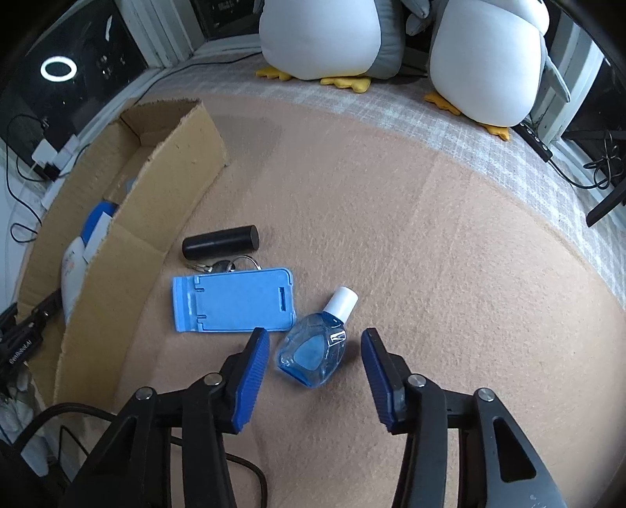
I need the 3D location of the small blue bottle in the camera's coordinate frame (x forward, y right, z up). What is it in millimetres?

(121, -1, -41)

